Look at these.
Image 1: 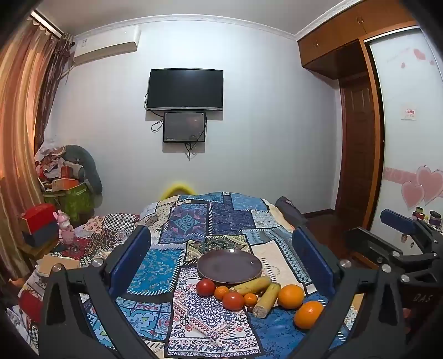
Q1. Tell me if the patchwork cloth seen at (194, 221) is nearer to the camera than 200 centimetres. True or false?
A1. True.

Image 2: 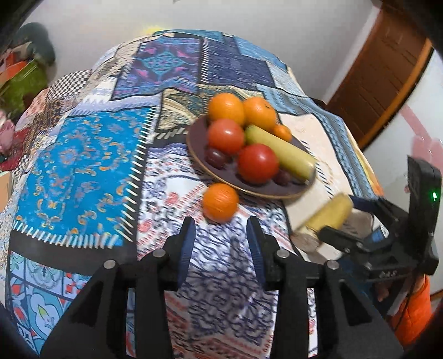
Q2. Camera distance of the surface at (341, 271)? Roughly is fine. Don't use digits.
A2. Five centimetres.

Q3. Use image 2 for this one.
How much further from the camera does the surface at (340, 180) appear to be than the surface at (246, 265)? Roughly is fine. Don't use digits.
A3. Twelve centimetres.

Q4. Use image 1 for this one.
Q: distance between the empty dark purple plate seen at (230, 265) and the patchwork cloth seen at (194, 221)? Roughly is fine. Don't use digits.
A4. Thirty-three centimetres.

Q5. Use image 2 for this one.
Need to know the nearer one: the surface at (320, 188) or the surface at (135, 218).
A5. The surface at (135, 218).

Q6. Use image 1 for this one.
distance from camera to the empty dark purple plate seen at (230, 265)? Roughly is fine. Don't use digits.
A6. Forty-eight centimetres.

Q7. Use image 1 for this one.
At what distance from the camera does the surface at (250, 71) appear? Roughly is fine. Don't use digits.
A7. One hundred fifty-eight centimetres.

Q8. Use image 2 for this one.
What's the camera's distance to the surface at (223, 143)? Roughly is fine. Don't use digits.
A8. Nineteen centimetres.

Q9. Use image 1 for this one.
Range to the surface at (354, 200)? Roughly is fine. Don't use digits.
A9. One hundred seventy-two centimetres.

